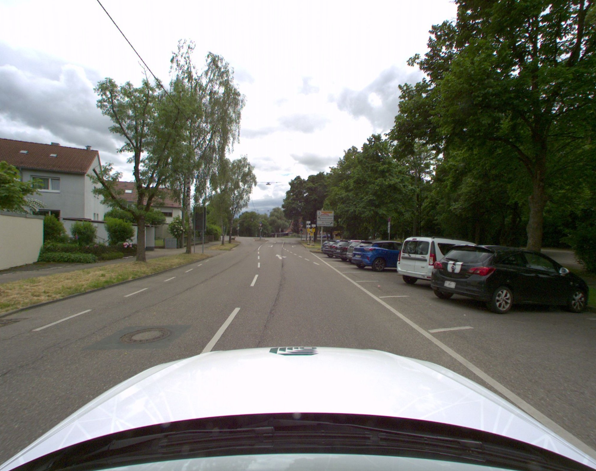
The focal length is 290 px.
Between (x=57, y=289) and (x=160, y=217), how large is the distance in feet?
109

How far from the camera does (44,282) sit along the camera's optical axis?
9.01 meters

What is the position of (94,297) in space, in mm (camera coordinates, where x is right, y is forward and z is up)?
(-5907, 8183, -1768)

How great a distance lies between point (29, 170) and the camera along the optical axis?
23014 millimetres

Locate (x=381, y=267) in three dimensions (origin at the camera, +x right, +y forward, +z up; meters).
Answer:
(4.02, 14.03, -1.50)

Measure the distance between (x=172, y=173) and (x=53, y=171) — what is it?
16761 mm

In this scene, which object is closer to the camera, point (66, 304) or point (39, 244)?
point (66, 304)

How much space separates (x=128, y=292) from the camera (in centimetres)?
885

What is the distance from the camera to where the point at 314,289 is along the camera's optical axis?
8.53 meters

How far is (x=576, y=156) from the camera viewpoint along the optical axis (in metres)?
14.9

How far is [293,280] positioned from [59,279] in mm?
8171

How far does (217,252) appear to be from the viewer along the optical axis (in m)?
29.5

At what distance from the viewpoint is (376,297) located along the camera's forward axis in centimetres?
733

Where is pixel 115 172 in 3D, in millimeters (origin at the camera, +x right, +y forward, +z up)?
(-8627, 13406, 2960)

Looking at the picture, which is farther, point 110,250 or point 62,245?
point 110,250

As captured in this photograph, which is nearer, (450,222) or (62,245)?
(62,245)

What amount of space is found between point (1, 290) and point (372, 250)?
514 inches

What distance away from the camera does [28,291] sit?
7.55 metres

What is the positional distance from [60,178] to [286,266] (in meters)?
22.3

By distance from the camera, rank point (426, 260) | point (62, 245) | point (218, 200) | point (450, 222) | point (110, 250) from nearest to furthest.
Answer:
point (426, 260)
point (62, 245)
point (110, 250)
point (450, 222)
point (218, 200)

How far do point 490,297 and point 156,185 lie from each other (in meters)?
15.4

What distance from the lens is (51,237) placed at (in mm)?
16548

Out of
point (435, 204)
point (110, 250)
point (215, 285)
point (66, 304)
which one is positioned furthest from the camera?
point (435, 204)
